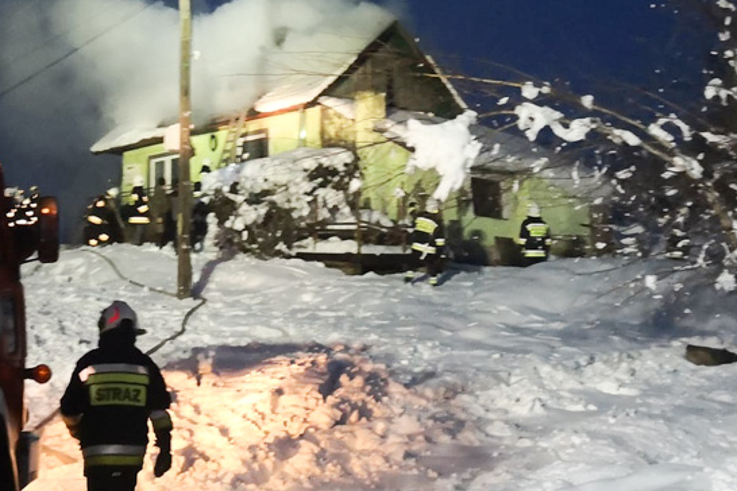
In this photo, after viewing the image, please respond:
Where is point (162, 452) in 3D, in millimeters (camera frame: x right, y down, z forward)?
(-1192, 1201, 6155)

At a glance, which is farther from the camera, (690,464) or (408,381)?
(408,381)

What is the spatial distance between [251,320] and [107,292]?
3.54 meters

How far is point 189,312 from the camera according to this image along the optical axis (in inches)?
661

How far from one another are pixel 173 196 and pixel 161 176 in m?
7.63

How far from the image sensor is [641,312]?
17.3 metres

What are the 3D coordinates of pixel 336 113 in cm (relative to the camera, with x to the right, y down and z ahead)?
(-77, -322, 2583)

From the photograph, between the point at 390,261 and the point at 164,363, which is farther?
the point at 390,261

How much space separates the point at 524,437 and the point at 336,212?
12.7m

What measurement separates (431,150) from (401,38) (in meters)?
5.74

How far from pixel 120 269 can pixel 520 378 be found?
11.1 m

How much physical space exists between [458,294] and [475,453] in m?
10.0

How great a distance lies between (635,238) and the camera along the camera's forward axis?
9990 millimetres

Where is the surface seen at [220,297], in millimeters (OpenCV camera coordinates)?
(-2612, 920, 18759)

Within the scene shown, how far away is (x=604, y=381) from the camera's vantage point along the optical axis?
11885 mm

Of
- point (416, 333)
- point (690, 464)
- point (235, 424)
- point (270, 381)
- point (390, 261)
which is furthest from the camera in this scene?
point (390, 261)

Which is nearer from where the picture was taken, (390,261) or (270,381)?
(270,381)

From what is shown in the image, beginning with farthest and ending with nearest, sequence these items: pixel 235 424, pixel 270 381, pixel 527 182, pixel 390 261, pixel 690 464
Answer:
pixel 390 261
pixel 270 381
pixel 235 424
pixel 527 182
pixel 690 464

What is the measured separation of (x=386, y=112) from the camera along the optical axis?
1930cm

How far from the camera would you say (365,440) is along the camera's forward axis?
31.5ft

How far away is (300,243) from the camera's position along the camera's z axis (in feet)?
71.6

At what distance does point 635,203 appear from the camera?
32.0 feet

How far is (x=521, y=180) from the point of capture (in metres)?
8.09
